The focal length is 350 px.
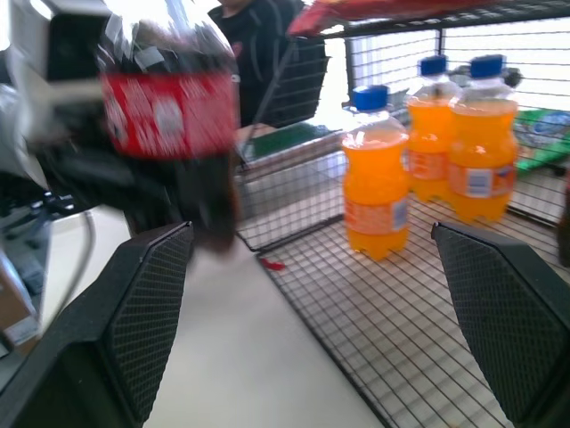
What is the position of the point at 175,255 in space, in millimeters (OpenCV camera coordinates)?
(-26, 11, 86)

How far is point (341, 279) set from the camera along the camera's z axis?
34.3cm

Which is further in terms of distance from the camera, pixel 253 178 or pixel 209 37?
pixel 253 178

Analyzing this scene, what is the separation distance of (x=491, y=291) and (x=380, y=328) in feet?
0.744

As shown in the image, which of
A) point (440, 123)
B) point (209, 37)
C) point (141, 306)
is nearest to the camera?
point (141, 306)

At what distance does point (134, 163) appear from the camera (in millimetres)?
156

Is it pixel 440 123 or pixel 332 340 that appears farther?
pixel 440 123

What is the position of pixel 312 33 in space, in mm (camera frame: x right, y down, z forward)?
(27, -156, 306)

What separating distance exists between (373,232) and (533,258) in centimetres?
27.0

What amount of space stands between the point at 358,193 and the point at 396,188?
3.5 cm

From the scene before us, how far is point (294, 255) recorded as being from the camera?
387 millimetres

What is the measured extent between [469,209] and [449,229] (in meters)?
0.310

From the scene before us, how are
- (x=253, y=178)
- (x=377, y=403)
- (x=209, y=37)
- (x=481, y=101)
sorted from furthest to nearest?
(x=253, y=178) → (x=481, y=101) → (x=377, y=403) → (x=209, y=37)

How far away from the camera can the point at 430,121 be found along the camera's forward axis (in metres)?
0.375

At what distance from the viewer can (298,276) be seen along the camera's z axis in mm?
356

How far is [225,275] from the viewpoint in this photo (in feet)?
1.233

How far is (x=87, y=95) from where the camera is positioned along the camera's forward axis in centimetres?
17.9

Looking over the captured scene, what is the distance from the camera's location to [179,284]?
0.088m

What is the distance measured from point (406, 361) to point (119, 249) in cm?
24.0

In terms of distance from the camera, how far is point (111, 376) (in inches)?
2.28

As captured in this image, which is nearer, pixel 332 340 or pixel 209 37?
pixel 209 37

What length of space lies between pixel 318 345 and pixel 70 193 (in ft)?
0.675

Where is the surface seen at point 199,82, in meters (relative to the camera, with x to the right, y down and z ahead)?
(-0.034, -0.053, 0.144)
